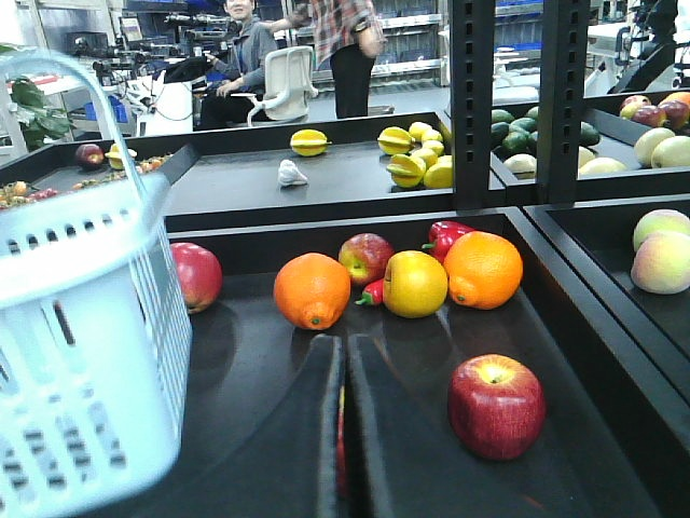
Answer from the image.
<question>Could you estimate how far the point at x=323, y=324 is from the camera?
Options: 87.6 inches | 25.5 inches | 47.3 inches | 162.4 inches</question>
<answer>25.5 inches</answer>
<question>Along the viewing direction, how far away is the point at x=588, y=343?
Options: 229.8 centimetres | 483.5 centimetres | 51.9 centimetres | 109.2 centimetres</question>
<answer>51.9 centimetres</answer>
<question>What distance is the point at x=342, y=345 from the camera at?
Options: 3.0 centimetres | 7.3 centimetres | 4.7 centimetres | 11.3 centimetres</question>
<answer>11.3 centimetres</answer>
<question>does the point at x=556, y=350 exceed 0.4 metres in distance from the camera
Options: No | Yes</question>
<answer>Yes</answer>
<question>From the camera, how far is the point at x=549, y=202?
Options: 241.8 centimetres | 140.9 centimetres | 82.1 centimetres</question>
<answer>82.1 centimetres</answer>
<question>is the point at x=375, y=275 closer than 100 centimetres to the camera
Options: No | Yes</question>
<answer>Yes</answer>
